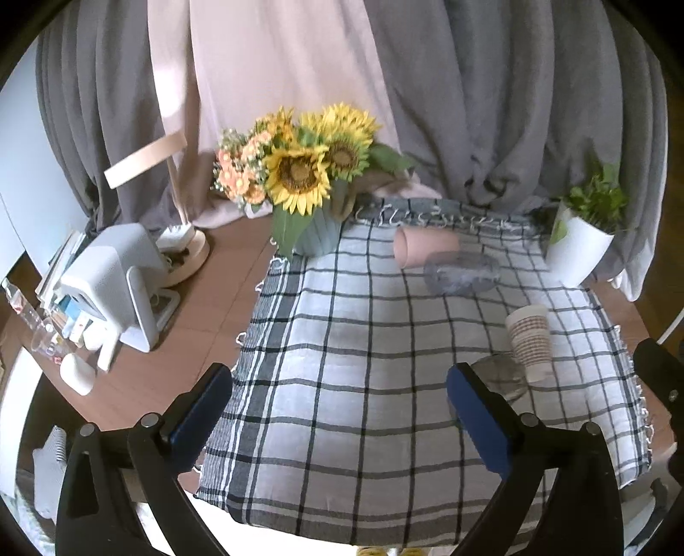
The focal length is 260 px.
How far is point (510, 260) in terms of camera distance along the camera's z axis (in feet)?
1.501

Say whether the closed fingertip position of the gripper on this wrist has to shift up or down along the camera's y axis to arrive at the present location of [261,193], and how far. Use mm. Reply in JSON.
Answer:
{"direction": "up", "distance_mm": 162}

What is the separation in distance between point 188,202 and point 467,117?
67.7 centimetres

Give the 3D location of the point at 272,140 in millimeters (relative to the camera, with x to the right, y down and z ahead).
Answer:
(-86, -196, 294)

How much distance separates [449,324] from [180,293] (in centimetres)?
49.3

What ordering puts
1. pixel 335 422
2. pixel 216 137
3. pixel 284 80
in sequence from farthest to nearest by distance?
1. pixel 216 137
2. pixel 284 80
3. pixel 335 422

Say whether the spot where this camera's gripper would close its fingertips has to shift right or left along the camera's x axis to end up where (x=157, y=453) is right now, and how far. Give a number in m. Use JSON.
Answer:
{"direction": "left", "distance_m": 0.050}

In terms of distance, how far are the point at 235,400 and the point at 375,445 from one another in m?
0.185

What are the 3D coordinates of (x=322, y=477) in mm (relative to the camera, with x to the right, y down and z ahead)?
(-19, 204, 236)

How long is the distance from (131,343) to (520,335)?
0.626 metres

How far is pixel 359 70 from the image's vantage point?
34.5 cm

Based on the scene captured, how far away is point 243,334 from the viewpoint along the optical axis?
383mm

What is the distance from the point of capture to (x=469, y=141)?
0.407 meters

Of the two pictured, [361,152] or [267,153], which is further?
[361,152]

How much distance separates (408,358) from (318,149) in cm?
28.5

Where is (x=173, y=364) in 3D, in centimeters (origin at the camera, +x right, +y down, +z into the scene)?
(-26.2, 11.5, 34.8)

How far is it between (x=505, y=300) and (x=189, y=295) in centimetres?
58.0

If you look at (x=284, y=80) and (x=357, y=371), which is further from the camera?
(x=284, y=80)

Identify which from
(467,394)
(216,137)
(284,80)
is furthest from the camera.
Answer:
(216,137)

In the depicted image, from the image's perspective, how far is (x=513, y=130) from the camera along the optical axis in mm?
356

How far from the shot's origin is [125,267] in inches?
11.41

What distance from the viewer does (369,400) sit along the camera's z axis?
29.9cm

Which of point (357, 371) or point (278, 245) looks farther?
point (278, 245)

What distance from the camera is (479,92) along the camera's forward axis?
1.060 feet

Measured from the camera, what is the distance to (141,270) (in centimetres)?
32.2

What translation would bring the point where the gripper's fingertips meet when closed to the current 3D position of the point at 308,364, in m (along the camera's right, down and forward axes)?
(-0.041, 0.062, 0.207)

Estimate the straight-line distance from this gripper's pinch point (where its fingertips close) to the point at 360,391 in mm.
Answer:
200
